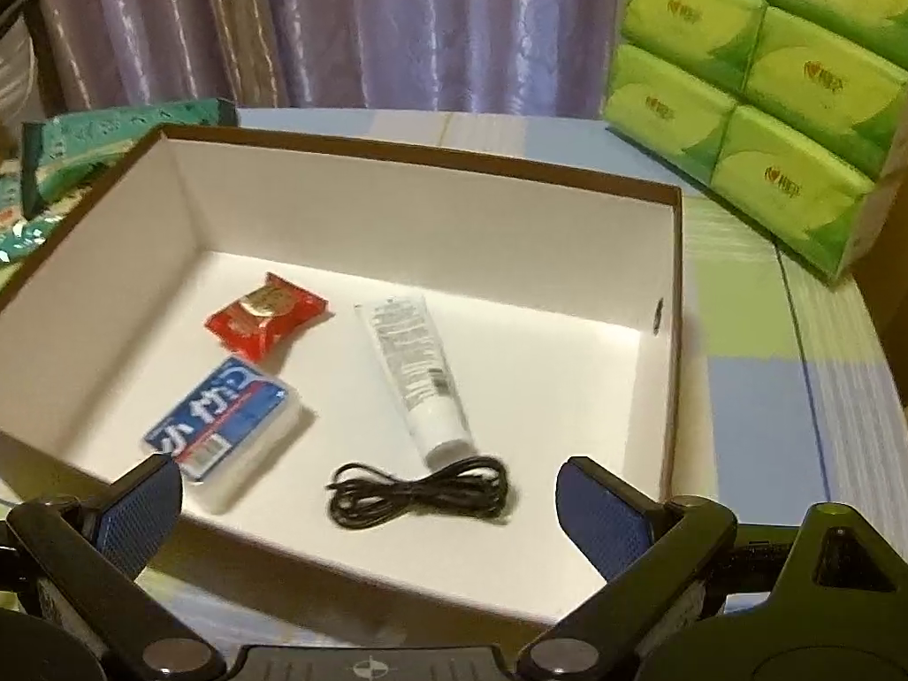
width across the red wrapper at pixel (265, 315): 3.7 cm
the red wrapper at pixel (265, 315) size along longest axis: 6.2 cm
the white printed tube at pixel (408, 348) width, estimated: 3.5 cm
